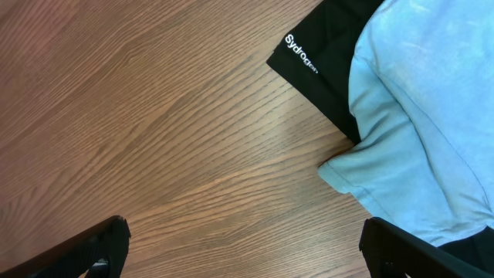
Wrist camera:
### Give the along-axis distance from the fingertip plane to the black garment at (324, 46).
Around 207 millimeters forward.

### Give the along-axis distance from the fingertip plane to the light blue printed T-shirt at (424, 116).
Around 152 millimeters forward.

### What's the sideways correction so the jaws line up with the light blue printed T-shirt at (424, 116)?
170 millimeters right.

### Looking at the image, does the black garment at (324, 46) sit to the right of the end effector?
Yep

